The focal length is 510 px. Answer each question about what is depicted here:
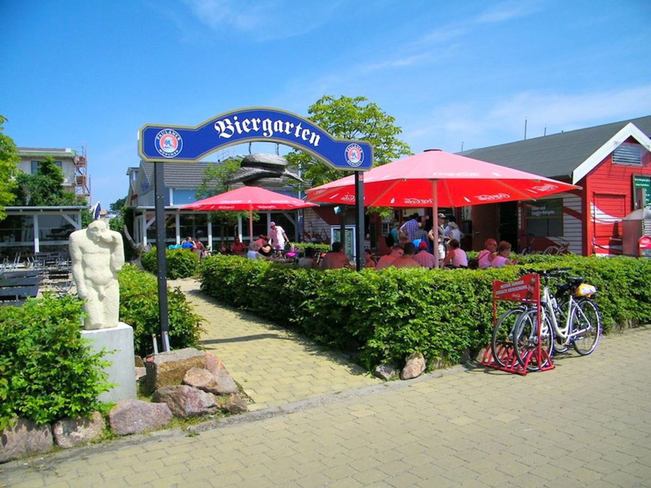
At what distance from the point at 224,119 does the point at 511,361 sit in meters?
4.68

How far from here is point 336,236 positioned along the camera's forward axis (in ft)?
51.7

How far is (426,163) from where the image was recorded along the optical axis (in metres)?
7.68

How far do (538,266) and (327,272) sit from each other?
3.19 m

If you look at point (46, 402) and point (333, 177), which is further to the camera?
point (333, 177)

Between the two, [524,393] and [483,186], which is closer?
[524,393]

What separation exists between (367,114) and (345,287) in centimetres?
1235

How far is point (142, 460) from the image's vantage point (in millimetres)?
3838

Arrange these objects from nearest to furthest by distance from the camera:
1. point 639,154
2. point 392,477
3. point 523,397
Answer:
point 392,477 < point 523,397 < point 639,154

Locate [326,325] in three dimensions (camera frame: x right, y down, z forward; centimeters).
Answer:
(2, 112, 702)

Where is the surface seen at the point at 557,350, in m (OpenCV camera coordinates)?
(3.00, 1.38, 6.55)

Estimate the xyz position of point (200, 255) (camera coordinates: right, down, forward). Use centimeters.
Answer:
(-466, 41, 1888)

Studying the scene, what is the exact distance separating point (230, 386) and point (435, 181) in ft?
16.4

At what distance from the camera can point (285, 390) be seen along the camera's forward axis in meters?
5.37

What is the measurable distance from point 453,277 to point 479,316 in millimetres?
588

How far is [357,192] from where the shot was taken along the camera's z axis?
24.5 feet

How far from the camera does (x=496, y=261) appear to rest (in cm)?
781

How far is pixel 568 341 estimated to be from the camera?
648cm

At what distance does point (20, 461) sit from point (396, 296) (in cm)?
387

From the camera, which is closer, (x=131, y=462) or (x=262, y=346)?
(x=131, y=462)

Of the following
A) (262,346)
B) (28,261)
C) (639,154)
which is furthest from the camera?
(28,261)

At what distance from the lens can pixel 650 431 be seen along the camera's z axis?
4211 millimetres

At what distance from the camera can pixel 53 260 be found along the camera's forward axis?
20391 mm
